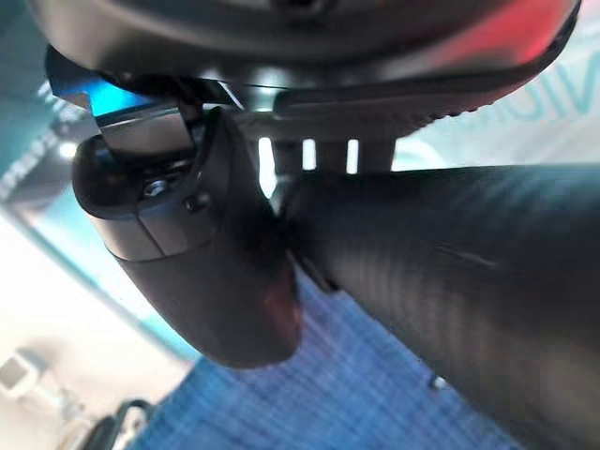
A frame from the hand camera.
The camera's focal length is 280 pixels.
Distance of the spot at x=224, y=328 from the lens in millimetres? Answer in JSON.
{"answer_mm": 78}
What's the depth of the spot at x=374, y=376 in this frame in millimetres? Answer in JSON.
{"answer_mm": 126}
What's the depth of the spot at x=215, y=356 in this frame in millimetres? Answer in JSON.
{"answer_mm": 84}
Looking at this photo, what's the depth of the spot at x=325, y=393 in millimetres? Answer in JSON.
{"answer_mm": 119}
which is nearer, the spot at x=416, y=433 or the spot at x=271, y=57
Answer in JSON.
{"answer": "spot at x=271, y=57"}
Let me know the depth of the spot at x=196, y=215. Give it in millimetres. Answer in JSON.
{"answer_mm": 60}
